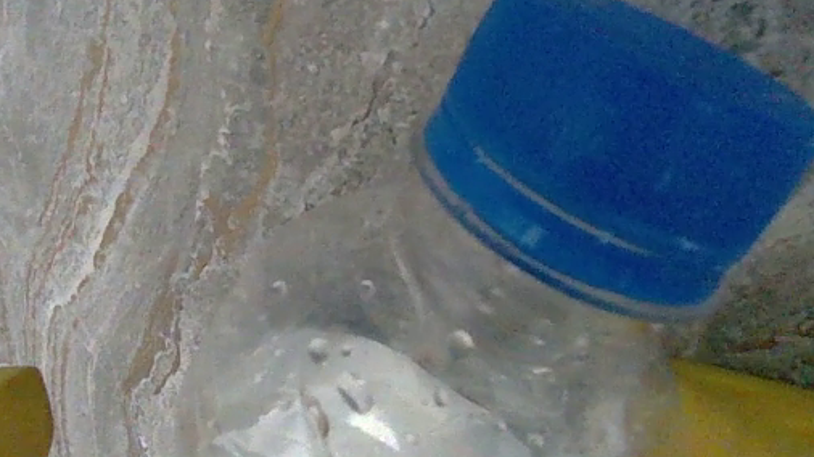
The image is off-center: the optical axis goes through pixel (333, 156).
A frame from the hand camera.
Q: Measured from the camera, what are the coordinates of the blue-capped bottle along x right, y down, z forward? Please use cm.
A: 1.3, 2.7, 8.1
